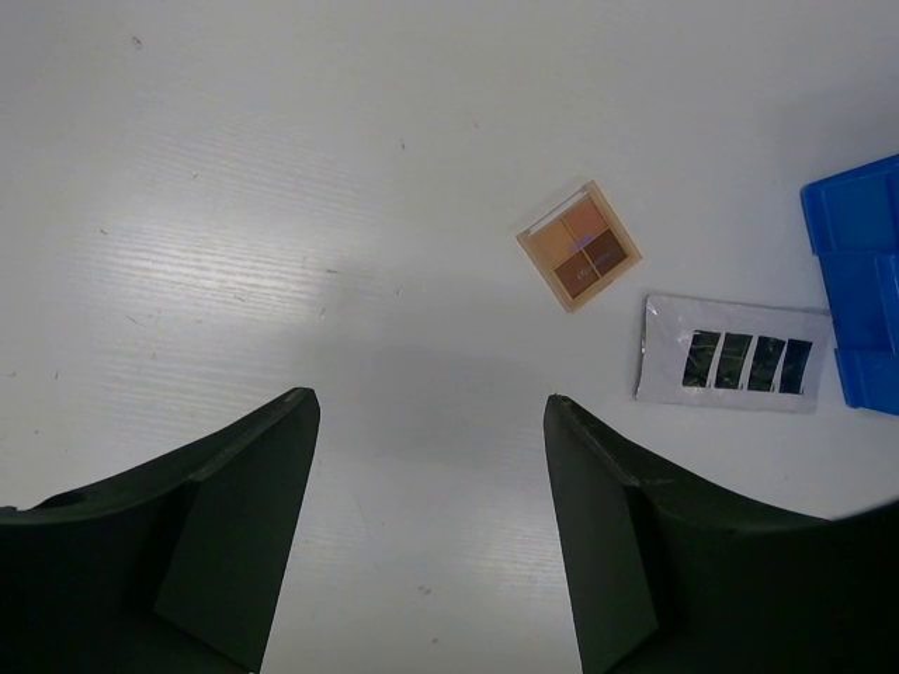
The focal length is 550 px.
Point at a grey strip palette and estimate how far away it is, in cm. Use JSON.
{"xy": [733, 360], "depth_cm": 42.9}
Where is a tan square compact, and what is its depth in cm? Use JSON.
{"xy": [579, 246], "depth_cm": 39.2}
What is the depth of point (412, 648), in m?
0.40
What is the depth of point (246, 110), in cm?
34.4
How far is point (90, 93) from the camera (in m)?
0.33
